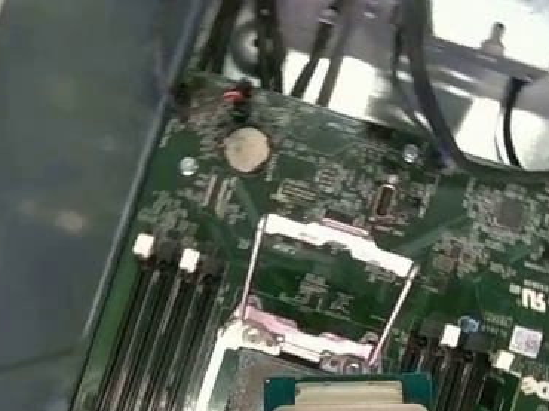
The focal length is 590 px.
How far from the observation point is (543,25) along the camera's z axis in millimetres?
187

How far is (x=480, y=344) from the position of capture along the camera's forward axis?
238 millimetres

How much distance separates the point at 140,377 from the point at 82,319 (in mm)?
37

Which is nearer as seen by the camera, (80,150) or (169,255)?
(80,150)

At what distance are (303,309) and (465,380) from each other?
0.255 ft

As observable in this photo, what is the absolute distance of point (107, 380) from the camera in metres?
0.261

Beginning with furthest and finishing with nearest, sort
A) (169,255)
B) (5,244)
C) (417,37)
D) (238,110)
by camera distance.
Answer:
1. (238,110)
2. (169,255)
3. (417,37)
4. (5,244)

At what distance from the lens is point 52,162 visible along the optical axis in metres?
0.193

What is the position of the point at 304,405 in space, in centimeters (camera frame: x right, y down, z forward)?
(0.8, 5.3, 15.3)

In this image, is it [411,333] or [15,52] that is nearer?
[15,52]

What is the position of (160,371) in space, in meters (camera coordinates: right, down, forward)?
(-0.050, 0.074, 0.261)

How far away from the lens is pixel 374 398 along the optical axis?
155mm

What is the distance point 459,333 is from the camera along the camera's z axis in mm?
239

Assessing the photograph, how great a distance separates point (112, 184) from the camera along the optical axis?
243 millimetres

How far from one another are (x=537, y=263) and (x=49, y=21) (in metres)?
0.215

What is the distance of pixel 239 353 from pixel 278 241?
0.173ft

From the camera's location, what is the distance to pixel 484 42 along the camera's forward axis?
0.188 metres
